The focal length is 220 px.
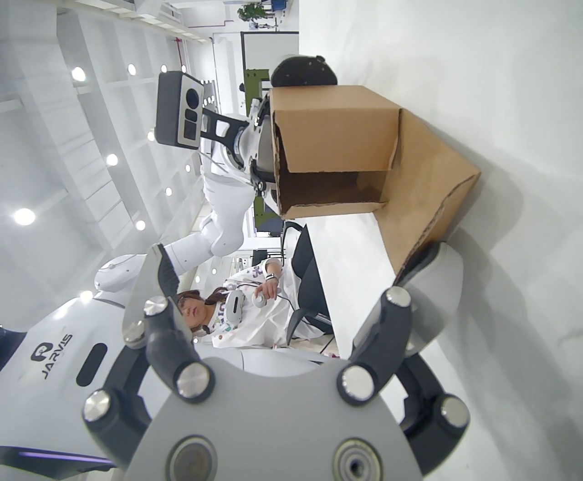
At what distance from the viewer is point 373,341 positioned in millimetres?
64

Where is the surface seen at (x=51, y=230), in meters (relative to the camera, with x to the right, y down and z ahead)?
(-4.066, 0.052, 3.443)

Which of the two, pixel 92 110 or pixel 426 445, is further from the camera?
pixel 92 110

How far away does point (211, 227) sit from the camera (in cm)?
57.4

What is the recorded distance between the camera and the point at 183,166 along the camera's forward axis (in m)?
6.37

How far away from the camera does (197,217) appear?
6637 mm

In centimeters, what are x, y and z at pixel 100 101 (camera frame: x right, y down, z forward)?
(-368.1, -248.2, 399.6)

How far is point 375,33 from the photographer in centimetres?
15.1

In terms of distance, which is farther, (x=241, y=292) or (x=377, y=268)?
(x=241, y=292)

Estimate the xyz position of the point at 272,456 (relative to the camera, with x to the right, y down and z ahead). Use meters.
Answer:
(-0.003, 0.050, 0.043)

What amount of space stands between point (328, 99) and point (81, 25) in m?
6.04

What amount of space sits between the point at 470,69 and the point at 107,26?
21.489ft

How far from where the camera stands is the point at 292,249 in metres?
1.13

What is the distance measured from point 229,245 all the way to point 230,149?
1.141 ft

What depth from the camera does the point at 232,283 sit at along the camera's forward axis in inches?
42.73

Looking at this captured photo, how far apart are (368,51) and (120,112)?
6024mm

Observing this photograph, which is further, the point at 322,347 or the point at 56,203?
the point at 56,203

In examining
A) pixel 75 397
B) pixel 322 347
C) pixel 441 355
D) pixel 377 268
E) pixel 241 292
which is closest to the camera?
pixel 441 355

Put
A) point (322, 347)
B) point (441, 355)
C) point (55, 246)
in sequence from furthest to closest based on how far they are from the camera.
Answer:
1. point (55, 246)
2. point (322, 347)
3. point (441, 355)

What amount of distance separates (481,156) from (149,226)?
6152 mm

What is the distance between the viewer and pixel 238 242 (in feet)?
1.98

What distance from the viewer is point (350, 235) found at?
24.8 cm

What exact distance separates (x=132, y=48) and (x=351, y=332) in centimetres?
684.7
